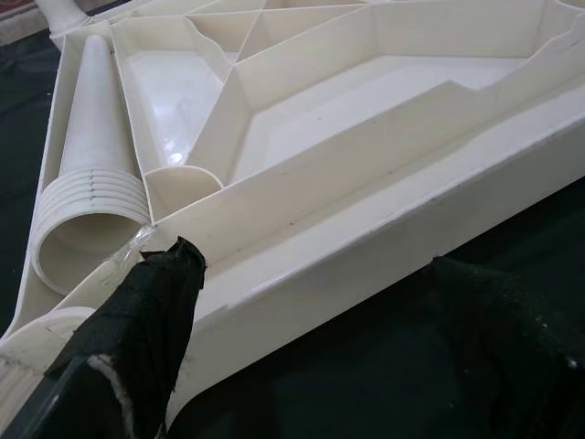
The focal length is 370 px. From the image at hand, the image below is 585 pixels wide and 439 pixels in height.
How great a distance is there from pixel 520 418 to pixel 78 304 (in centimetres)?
11.1

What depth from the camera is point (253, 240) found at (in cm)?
13.6

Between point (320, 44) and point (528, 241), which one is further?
point (320, 44)

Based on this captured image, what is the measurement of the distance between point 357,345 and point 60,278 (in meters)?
0.098

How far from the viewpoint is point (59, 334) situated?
0.097 meters

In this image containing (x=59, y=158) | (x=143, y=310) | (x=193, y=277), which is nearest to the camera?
(x=143, y=310)

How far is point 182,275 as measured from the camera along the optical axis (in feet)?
0.280

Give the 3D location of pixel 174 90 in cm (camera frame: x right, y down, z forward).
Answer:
(-9.1, -9.8, 27.8)

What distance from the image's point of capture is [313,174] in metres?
0.131

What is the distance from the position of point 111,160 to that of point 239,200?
74 millimetres

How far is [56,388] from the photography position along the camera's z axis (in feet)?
0.171

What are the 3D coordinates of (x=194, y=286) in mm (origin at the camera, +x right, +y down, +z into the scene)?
(-25, 16, 93)

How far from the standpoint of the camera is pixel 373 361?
117mm

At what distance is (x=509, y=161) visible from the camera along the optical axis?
0.118 meters

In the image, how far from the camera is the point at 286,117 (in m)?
0.216

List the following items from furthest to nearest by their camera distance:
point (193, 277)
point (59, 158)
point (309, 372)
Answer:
1. point (59, 158)
2. point (309, 372)
3. point (193, 277)

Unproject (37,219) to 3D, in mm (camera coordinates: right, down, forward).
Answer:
(-84, -1, 122)

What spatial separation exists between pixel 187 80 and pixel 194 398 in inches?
9.26

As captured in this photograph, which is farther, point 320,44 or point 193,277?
point 320,44

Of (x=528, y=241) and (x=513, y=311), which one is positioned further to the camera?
(x=528, y=241)

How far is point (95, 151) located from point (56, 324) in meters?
0.094

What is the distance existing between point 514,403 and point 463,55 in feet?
0.654

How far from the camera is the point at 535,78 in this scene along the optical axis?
0.474 feet
